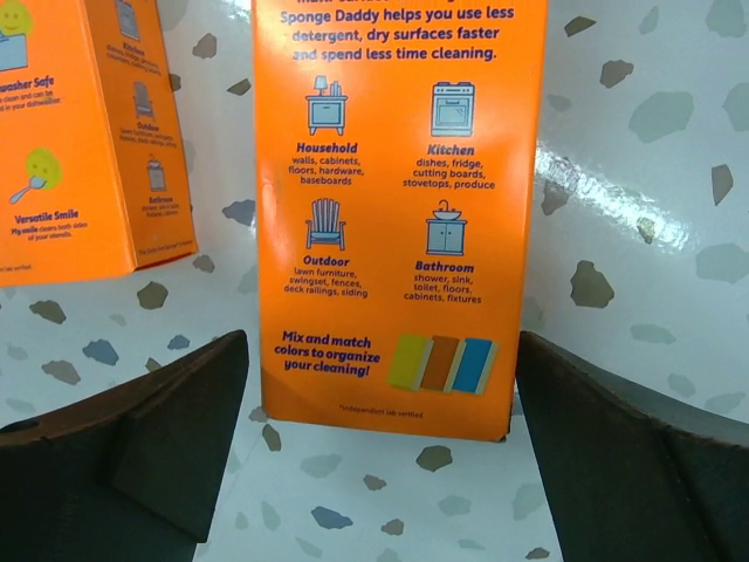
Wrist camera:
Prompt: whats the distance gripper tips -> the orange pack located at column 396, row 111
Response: 72 mm

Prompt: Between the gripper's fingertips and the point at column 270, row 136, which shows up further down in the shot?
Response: the gripper's fingertips

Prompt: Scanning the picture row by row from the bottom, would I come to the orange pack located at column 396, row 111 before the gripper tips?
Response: no

